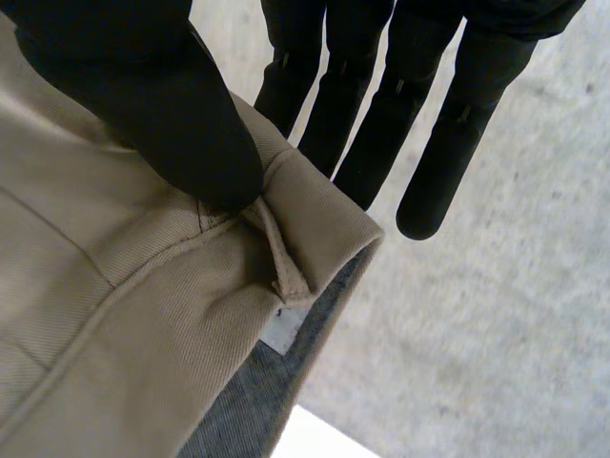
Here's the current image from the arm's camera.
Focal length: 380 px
> How far would I have to move to get from the spot at <353, 330> to the spot at <438, 426> in a straight line in cm? A rough figure will do. Leave out the unit.
18
> From this vantage point, how far off is the spot at <402, 333> in cm? A rough figure will do. Leave out the unit.
50
> Any idea how far the spot at <420, 359> is from the spot at <348, 320> in cm? A rough figure will do. Leave out the unit.
11
> Need depth of the spot at <395, 394> from the camera. [cm] A rough figure will do. Leave out the unit.
52
> From the spot at <402, 333>, how far is the spot at <395, 394> in cm? A rough figure will do. Leave out the unit.
9
> Tell me if the spot at <346, 324> is beyond 40 cm from the camera. Reply YES or NO.
YES
